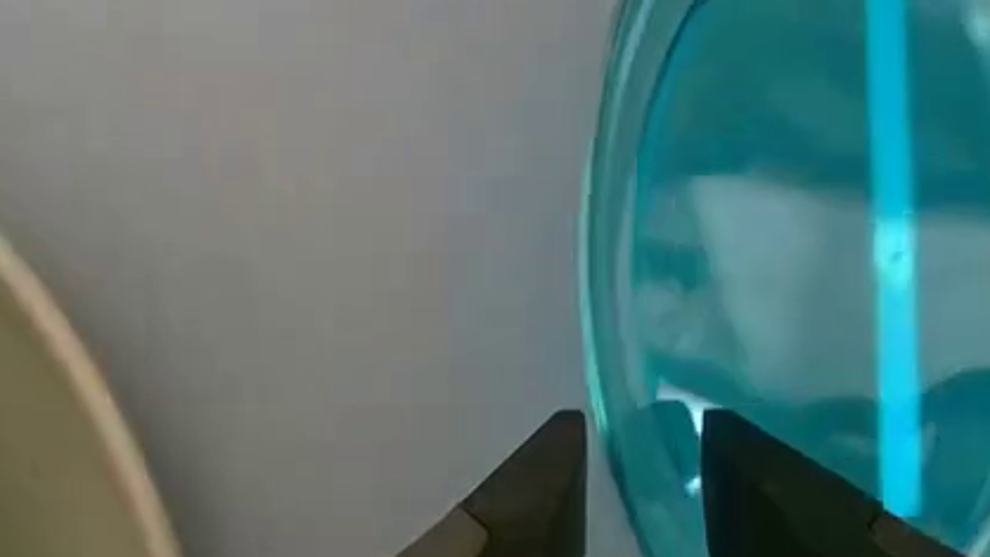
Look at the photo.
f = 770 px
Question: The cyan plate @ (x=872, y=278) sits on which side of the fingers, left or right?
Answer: right

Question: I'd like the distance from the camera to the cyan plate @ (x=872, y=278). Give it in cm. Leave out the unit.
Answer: 15.8

